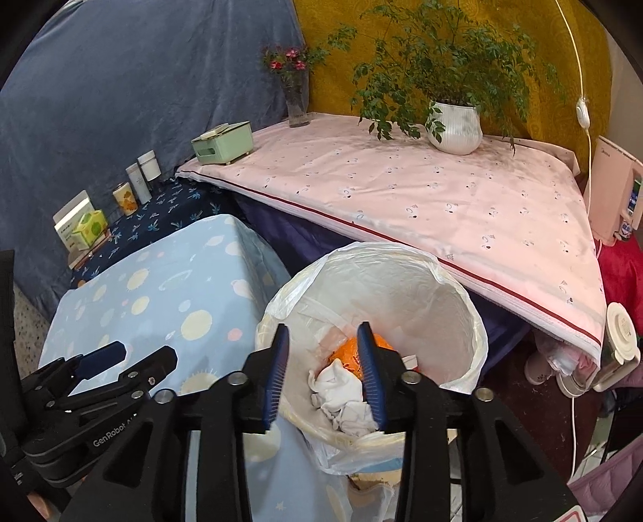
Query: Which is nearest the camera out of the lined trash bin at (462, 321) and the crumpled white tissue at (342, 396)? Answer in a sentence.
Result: The nearer to the camera, of the lined trash bin at (462, 321) and the crumpled white tissue at (342, 396), is the lined trash bin.
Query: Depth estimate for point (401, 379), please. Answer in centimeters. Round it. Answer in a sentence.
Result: The camera sees point (401, 379) at a depth of 8 centimeters.
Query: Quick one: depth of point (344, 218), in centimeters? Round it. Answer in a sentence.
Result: The distance between the lens and point (344, 218) is 38 centimeters.
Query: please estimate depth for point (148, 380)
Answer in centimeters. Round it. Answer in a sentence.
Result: From the viewpoint of this photo, point (148, 380) is 11 centimeters away.
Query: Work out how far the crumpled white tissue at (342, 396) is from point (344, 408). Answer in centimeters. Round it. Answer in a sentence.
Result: Measured in 3D, the distance from the crumpled white tissue at (342, 396) to point (344, 408) is 2 centimeters.
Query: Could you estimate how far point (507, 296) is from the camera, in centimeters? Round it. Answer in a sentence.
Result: Point (507, 296) lies at roughly 24 centimeters from the camera.
